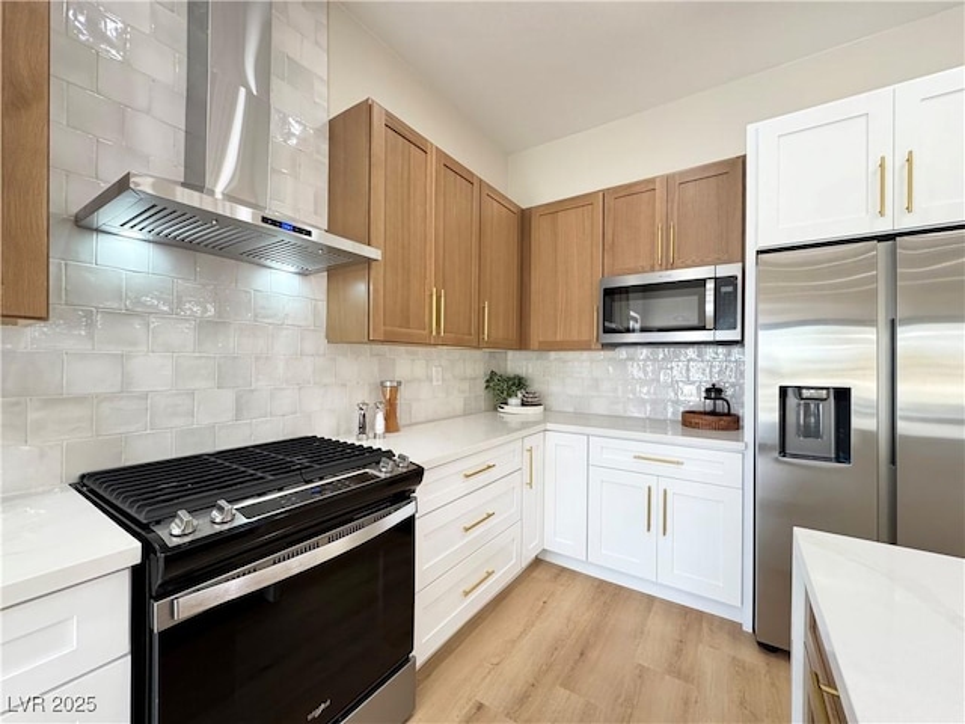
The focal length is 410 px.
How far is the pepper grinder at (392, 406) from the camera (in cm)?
215.2
